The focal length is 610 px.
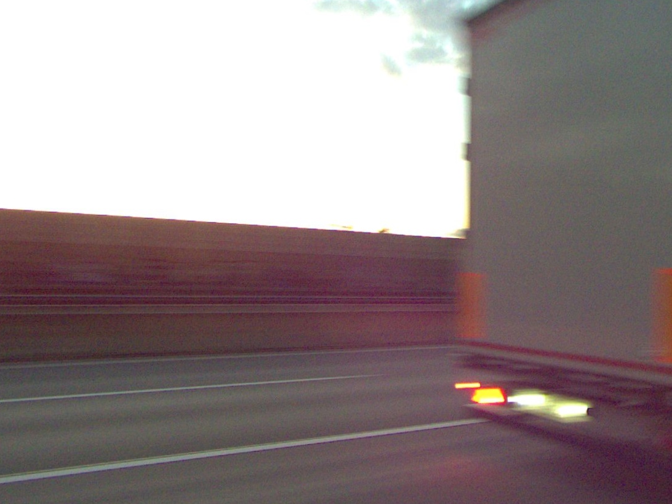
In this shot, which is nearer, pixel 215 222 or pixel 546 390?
pixel 546 390

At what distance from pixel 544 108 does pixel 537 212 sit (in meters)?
0.47

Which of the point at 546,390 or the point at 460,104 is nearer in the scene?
the point at 546,390

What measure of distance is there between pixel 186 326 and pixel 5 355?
3241 millimetres

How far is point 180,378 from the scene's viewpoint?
998 cm

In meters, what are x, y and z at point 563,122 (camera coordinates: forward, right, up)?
(2.88, 1.11, 0.60)

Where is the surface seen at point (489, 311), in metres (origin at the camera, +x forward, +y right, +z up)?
(2.87, 0.75, -0.28)

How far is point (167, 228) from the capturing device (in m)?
34.9

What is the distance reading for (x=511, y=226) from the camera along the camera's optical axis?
281 cm

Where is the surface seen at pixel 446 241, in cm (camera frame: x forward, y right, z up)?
(319, 59, 5)

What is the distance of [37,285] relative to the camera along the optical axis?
32.4m

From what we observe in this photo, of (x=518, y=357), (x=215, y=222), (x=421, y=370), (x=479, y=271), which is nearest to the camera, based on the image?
(x=518, y=357)

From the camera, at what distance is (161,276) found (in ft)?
114

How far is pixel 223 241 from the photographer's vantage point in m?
36.2

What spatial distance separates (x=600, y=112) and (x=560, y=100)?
0.28m

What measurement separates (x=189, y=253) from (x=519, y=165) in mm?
33802

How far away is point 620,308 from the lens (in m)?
3.01

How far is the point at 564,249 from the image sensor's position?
2709 millimetres

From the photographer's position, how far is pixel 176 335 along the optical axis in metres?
13.1

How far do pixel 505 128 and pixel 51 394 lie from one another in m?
7.70

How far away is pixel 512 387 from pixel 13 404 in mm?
7145

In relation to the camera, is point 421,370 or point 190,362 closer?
point 421,370

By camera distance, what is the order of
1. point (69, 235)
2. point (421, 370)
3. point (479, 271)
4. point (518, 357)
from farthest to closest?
point (69, 235) → point (421, 370) → point (479, 271) → point (518, 357)
